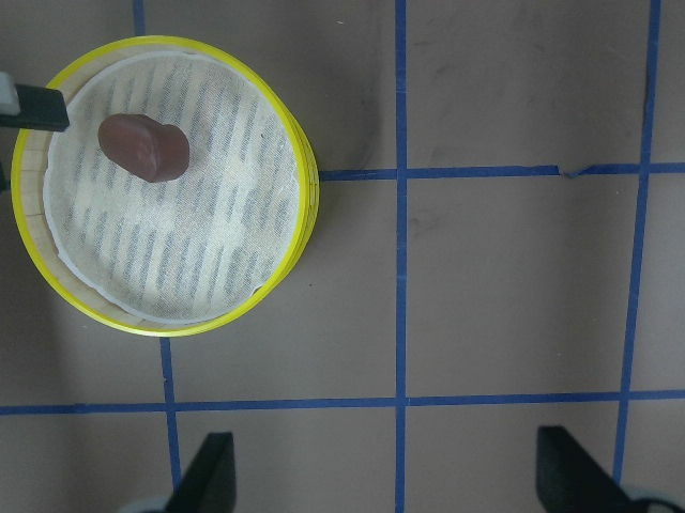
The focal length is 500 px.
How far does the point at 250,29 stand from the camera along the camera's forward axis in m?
0.451

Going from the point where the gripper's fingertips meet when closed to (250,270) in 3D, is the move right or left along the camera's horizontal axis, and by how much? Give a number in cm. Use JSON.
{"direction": "left", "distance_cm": 8.6}

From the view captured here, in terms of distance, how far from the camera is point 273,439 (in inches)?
20.72

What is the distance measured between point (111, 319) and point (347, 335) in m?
0.223

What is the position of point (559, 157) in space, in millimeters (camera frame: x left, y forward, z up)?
(-204, 471, 96)

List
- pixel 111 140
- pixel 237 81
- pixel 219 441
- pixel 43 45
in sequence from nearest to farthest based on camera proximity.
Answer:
pixel 219 441, pixel 111 140, pixel 237 81, pixel 43 45

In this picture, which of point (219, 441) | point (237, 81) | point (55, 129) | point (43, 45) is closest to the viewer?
point (219, 441)

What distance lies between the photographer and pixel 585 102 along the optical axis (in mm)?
462

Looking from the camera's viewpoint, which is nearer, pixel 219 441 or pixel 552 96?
pixel 219 441

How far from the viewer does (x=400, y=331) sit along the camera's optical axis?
1.654 feet

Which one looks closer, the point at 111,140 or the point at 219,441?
the point at 219,441

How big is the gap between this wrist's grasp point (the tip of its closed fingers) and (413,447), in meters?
0.399

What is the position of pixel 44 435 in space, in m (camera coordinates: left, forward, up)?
(0.317, 0.524, -0.188)

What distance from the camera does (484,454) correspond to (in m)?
0.529

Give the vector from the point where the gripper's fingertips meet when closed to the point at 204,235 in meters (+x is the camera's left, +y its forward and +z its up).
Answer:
(0.122, 0.234, 0.076)

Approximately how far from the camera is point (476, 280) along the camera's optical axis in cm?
49.4

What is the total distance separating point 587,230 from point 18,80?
0.558 meters

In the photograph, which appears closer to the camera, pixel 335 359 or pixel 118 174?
pixel 118 174

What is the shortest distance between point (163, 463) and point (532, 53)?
1.815 feet

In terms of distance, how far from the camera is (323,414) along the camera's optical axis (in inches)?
20.51

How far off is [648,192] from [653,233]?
4.1 centimetres

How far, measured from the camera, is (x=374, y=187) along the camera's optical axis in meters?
0.478

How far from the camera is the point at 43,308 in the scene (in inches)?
19.66

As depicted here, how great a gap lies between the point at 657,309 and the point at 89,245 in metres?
0.531

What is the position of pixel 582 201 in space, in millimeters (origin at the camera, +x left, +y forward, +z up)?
(-230, 479, 55)

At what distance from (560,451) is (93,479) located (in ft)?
1.813

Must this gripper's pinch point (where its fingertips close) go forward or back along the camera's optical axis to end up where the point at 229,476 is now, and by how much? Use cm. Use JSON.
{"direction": "back", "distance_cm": 2.0}
